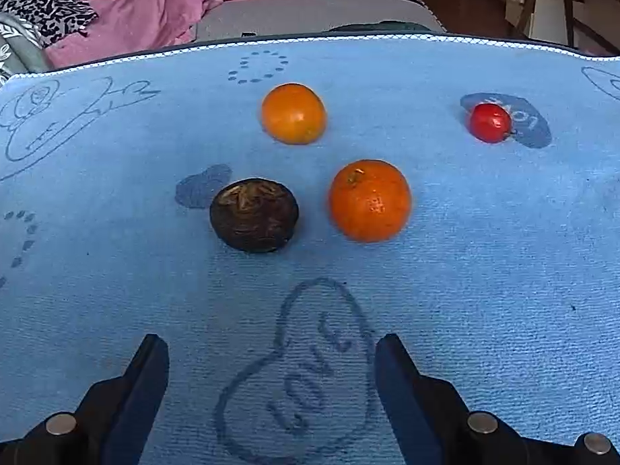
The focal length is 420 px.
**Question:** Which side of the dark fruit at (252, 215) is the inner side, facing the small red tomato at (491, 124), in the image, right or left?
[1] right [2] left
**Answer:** 1

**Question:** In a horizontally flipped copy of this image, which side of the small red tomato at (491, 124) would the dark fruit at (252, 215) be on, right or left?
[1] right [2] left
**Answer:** 1

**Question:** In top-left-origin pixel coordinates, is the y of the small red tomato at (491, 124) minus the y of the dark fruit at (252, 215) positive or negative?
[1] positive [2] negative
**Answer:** 2

